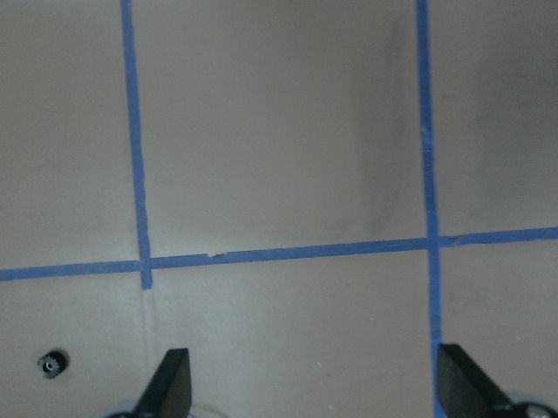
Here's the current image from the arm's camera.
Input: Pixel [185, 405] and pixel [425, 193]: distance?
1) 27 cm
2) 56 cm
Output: 1)
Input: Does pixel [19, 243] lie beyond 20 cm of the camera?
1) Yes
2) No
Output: 1)
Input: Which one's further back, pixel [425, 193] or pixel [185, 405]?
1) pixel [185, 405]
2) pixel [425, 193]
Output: 2)
